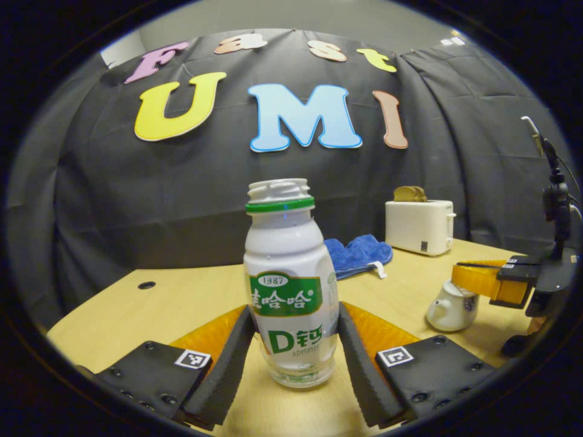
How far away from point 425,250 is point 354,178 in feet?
1.075

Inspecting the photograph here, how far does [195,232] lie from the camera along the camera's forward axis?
492 millimetres

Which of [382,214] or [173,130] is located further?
[382,214]

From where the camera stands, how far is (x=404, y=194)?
525mm

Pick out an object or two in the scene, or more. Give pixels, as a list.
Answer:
- teapot (451,306)
- water bottle (290,282)

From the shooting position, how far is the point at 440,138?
0.617 metres

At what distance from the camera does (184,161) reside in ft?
1.508

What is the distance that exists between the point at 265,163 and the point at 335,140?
0.744ft

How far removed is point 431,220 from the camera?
434 millimetres

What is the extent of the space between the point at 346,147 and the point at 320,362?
59.3cm

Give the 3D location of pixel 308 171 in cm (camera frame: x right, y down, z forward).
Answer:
(4.9, -15.1, 53.4)

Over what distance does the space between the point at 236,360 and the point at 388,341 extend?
80 millimetres

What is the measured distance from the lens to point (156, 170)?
0.443 metres

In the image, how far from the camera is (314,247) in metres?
0.095

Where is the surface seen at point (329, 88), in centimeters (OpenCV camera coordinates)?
(13.0, -50.4, 51.2)

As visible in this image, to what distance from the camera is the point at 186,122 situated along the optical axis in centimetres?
43.6

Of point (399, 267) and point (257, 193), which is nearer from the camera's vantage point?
point (257, 193)
